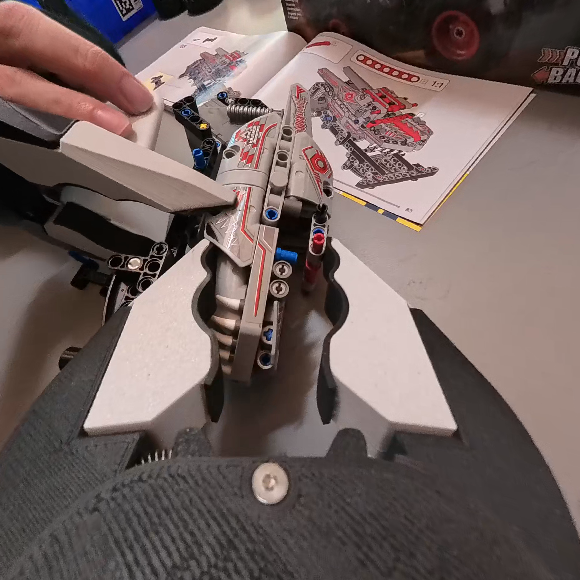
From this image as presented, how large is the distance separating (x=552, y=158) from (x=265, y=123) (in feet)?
0.529

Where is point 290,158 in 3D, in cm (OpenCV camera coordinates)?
(-0.1, -6.2, 14.1)

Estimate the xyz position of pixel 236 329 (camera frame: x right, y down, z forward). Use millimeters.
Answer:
(-20, 14, 114)

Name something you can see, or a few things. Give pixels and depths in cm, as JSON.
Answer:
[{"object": "grey table", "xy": [499, 298], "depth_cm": 15.4}, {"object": "grey-and-red lego model", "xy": [260, 218], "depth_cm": 12.9}]

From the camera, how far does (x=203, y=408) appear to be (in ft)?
0.241

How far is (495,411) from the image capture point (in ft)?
0.228

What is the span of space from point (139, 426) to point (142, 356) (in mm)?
18

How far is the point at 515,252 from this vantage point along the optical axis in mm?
161

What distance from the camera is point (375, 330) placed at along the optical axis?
8.6cm

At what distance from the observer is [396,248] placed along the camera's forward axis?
6.98 inches

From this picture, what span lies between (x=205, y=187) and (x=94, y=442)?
0.093 m

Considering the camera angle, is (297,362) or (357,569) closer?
(357,569)

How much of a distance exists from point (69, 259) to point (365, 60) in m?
0.290

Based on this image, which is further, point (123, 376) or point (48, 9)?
point (48, 9)

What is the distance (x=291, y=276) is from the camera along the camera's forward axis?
7.24 inches

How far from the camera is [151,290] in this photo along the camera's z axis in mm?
95

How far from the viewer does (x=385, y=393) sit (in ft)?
0.234

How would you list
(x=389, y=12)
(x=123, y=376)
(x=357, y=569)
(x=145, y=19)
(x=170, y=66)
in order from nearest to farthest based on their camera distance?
(x=357, y=569), (x=123, y=376), (x=389, y=12), (x=170, y=66), (x=145, y=19)
